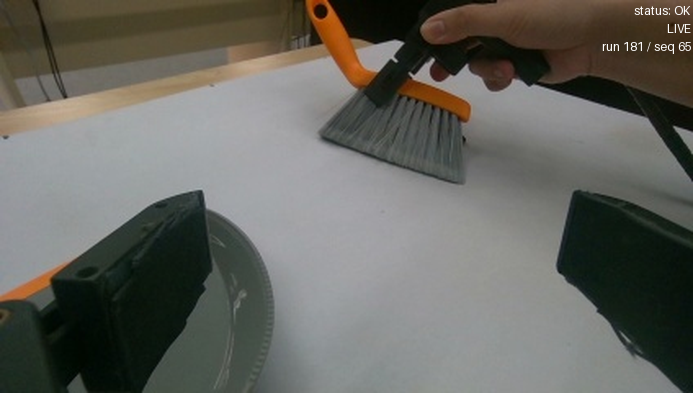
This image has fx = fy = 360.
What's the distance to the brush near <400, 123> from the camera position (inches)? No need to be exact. 13 inches
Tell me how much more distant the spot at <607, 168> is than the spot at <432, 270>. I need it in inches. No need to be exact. 5 inches
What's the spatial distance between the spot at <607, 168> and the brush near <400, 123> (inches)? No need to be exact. 9 inches
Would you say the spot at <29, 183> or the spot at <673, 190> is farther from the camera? the spot at <673, 190>
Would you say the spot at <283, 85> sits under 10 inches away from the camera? nope
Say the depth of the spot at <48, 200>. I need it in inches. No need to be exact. 10 inches
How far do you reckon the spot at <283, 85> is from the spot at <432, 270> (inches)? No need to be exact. 13 inches
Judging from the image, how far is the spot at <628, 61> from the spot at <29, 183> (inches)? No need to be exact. 18 inches
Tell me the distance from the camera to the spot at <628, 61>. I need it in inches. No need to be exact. 10 inches
